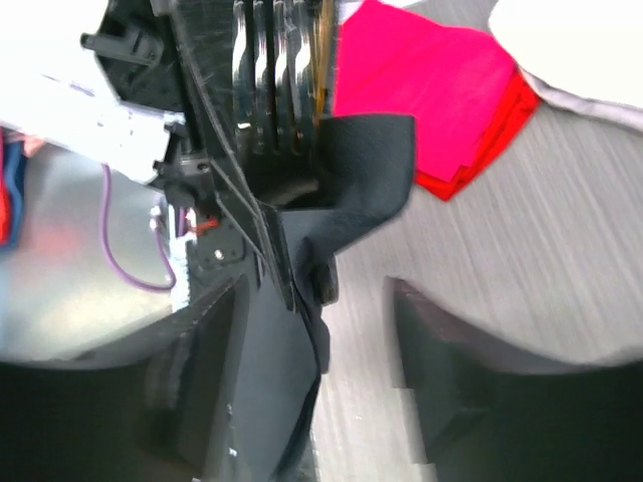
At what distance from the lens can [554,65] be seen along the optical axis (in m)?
0.475

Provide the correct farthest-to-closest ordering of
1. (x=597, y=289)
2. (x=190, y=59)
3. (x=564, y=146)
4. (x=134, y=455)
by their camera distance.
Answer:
(x=564, y=146)
(x=597, y=289)
(x=190, y=59)
(x=134, y=455)

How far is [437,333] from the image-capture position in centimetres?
9.1

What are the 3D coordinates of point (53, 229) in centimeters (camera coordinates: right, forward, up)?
(-44.6, 64.6, 1.8)

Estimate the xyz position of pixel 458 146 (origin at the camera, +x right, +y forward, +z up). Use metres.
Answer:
(0.166, 0.481, 0.116)

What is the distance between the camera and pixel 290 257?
151mm

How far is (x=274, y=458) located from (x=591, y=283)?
40.2 cm

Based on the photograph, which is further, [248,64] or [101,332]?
[101,332]

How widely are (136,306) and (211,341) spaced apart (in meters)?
0.522

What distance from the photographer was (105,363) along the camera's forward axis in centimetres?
6.5

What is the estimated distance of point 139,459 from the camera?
2.75 inches

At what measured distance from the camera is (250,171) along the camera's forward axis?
0.148m

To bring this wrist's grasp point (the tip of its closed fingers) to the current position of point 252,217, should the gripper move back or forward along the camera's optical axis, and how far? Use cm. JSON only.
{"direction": "forward", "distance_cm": 2.9}

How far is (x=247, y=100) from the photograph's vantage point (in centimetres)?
14.2

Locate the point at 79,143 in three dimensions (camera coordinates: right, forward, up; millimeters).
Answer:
(-242, 387, 97)

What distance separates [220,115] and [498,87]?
17.91 inches

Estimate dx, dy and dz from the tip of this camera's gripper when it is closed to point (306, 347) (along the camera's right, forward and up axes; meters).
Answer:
(-0.004, 0.012, -0.026)

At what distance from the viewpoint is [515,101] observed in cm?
48.5

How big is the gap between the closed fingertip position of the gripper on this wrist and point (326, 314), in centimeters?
34.6

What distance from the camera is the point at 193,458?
0.089 m

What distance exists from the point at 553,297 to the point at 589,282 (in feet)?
0.135

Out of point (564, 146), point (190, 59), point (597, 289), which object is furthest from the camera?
point (564, 146)

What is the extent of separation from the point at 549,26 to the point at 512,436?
1.926ft

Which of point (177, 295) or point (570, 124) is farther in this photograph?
point (177, 295)

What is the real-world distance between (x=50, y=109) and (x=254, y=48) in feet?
1.060

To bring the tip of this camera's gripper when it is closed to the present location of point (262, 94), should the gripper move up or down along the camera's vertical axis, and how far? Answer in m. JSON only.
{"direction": "up", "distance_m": 0.071}
